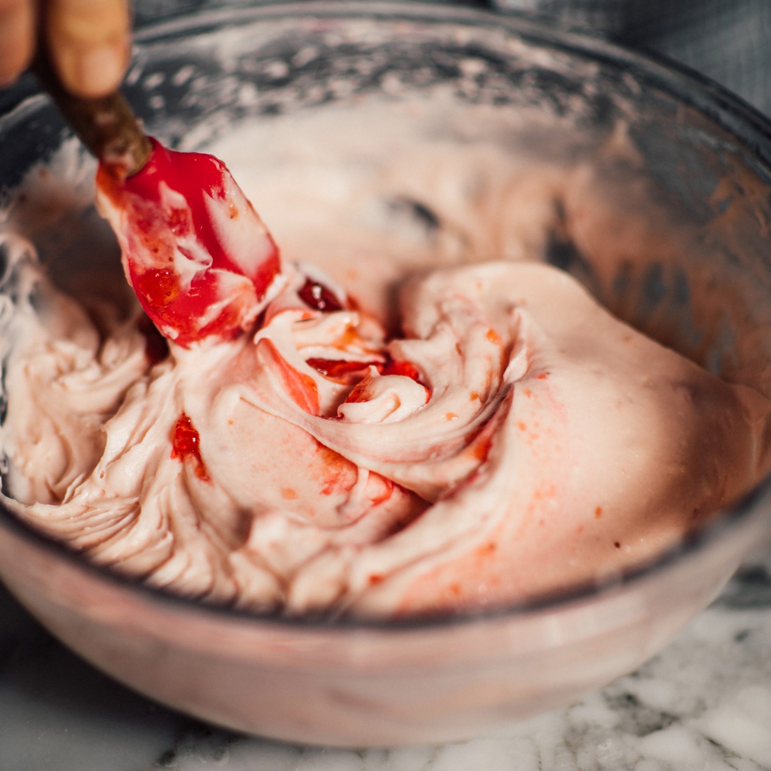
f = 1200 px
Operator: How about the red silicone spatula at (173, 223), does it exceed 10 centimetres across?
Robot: No
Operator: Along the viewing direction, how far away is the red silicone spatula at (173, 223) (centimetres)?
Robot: 40.2 centimetres
